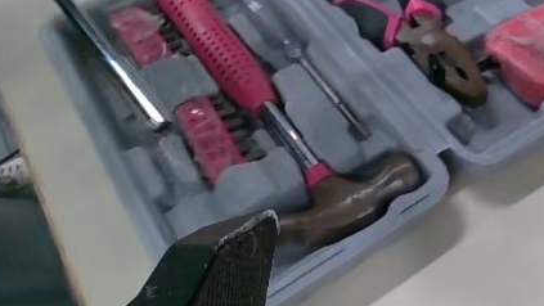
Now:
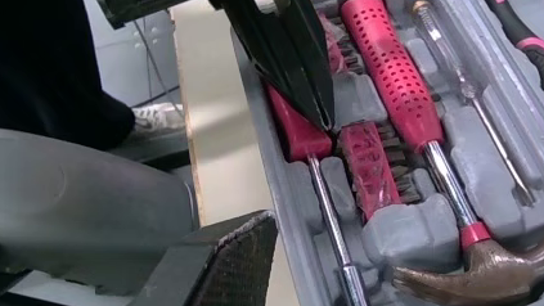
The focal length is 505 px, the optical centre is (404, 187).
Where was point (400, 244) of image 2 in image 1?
[249, 199]
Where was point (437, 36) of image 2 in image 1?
[257, 8]
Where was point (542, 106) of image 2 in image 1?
[362, 50]
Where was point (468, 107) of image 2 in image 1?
[295, 65]
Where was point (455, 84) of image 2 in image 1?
[281, 47]
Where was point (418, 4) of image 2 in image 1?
out of view
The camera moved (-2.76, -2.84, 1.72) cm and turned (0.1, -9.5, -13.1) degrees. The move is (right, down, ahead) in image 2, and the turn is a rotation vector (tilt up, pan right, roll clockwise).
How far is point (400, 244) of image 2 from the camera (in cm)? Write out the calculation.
Match in image 1: (249, 199)
Lens distortion: small
Without the rotation = (249, 199) rotated by (-0.1, 9.5, 13.1) degrees = (337, 175)
Shift in y = 175 - 244 = -69 px
Pixels from centre = 175 - 187 = -12 px
Depth = (focal length × move down - pixels from centre × move ahead) / shift = (505 × (-2.84) - (-12) × 1.72) / (-69) = (-1434.2 - (-20.64)) / (-69) = -1413.56 / (-69) = 20.5 cm
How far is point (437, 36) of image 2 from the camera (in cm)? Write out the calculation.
Match in image 1: (257, 8)
Lens distortion: small
Without the rotation = (257, 8) rotated by (-0.1, 9.5, 13.1) degrees = (386, -5)
Shift in x = 386 - 437 = -51 px
Pixels from centre = 386 - 404 = -18 px
Depth = (focal length × move right - pixels from centre × move ahead) / shift = (505 × (-2.76) - (-18) × 1.72) / (-51) = (-1393.8 - (-30.96)) / (-51) = -1362.84 / (-51) = 26.7 cm
